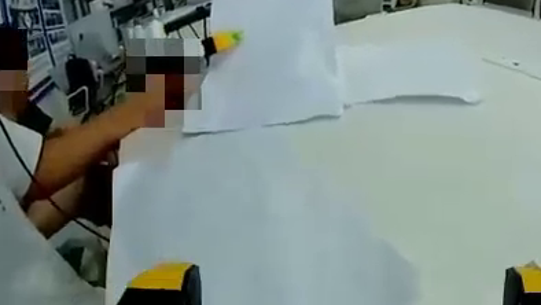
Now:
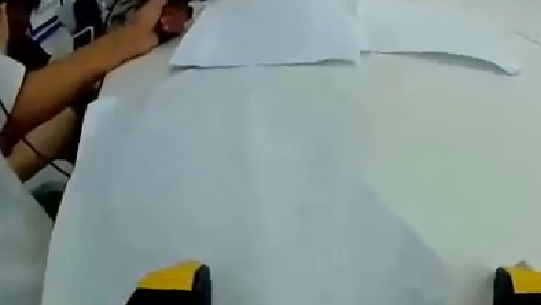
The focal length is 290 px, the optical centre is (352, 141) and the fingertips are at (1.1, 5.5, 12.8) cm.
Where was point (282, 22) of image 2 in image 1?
[273, 86]
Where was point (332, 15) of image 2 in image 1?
[316, 75]
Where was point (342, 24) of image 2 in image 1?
[325, 81]
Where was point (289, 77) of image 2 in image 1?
[285, 134]
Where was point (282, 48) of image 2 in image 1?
[275, 109]
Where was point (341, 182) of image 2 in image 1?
[336, 215]
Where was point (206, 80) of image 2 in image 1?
[216, 144]
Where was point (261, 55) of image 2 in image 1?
[259, 117]
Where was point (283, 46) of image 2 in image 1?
[276, 106]
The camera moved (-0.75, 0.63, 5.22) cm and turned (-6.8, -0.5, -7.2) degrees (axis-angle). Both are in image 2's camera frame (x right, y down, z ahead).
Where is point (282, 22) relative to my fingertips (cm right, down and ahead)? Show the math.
Same point in image 1: (273, 86)
Lens distortion: too large to triangulate
Depth by eye ≈ 29.7 cm
Right of the camera ≈ -7.8 cm
Down from the camera ≈ -13.2 cm
From the fingertips = (right, down, depth) - fingertips = (-7.8, -13.2, 29.7) - (1.1, 5.5, 12.8) = (-8.9, -18.7, 16.9) cm
Would the fingertips close on that exact spot? no
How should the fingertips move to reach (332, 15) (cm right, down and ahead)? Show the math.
Same point in image 1: (316, 75)
Lens distortion: too large to triangulate
Depth by eye ≈ 30.3 cm
Right of the camera ≈ -2.1 cm
Down from the camera ≈ -14.1 cm
From the fingertips = (right, down, depth) - fingertips = (-2.1, -14.1, 30.3) - (1.1, 5.5, 12.8) = (-3.2, -19.6, 17.5) cm
Would the fingertips close on that exact spot? no
